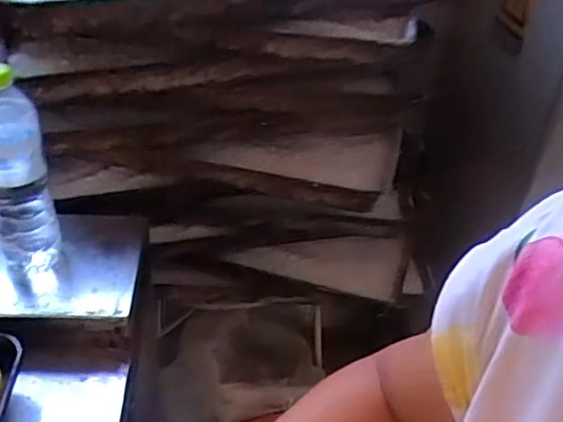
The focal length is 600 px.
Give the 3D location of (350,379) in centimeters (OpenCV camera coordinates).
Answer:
(4.7, 11.7, 42.5)

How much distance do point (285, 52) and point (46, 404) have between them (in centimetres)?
48.6

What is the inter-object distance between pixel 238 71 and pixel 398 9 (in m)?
0.249

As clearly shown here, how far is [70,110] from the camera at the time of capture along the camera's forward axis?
2.602 ft

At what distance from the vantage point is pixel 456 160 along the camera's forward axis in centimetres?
112.1

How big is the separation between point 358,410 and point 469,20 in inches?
30.13

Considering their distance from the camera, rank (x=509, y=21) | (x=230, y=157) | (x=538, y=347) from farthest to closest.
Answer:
(x=509, y=21) → (x=230, y=157) → (x=538, y=347)

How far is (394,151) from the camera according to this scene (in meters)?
0.938

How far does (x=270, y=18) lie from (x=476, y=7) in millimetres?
375

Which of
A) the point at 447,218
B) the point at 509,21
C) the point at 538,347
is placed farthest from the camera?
the point at 447,218

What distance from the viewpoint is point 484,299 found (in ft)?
0.888

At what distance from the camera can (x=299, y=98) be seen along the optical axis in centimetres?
81.6

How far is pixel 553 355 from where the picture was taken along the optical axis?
0.234 metres

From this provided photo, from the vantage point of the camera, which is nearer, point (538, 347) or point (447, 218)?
point (538, 347)

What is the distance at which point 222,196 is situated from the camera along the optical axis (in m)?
0.870

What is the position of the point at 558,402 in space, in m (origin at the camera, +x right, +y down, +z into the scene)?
(0.101, 0.071, 0.233)

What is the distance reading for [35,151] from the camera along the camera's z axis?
0.557 meters

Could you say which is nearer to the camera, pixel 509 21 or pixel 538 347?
pixel 538 347

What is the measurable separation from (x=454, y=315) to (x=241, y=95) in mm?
567

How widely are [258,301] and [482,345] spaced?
27.95 inches

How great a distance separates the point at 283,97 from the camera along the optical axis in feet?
2.679

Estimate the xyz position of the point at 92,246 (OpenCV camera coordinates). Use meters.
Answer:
(-0.224, 0.042, 0.696)

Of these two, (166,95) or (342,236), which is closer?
(166,95)
